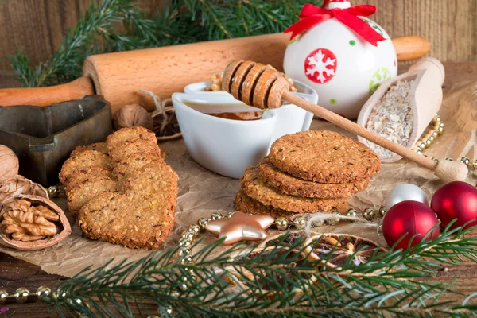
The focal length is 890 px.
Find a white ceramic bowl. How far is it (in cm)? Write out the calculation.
Pixel: (234, 134)
Endpoints: (182, 133), (309, 125)
Size in the image = √((309 - 182)² + (133 - 125)²) = 127 px
Physical size ≈ 8.2 cm
Distance = focal length · physical size / size in the image = 890 · 8.2 / 127 = 57.5 cm
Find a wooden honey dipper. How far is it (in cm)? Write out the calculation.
Pixel: (277, 91)
Endpoints: (224, 72), (465, 177)
Size in the image = √((465 - 224)² + (177 - 72)²) = 263 px
Physical size ≈ 16.2 cm
Distance = focal length · physical size / size in the image = 890 · 16.2 / 263 = 54.8 cm
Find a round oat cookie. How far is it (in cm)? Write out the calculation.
Pixel: (306, 185)
Endpoints: (258, 176), (363, 189)
Size in the image = √((363 - 258)² + (189 - 176)²) = 106 px
Physical size ≈ 6.0 cm
Distance = focal length · physical size / size in the image = 890 · 6.0 / 106 = 50.4 cm
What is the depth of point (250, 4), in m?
0.735
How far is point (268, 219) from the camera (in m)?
0.502
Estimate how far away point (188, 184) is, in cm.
56.9
